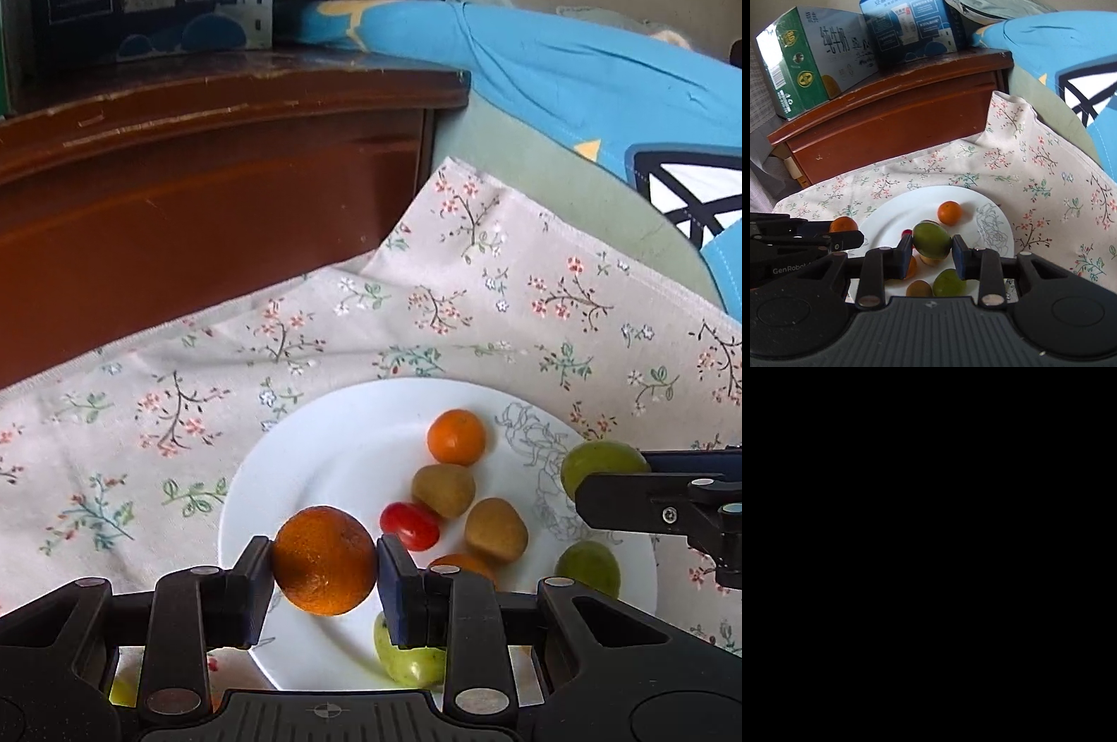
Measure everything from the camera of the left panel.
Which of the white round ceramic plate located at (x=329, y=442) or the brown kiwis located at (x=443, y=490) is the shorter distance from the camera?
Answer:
The brown kiwis.
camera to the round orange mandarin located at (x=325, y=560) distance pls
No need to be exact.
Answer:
133 millimeters.
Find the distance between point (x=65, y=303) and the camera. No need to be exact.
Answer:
261 millimeters.
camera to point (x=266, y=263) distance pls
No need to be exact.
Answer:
347 millimeters.
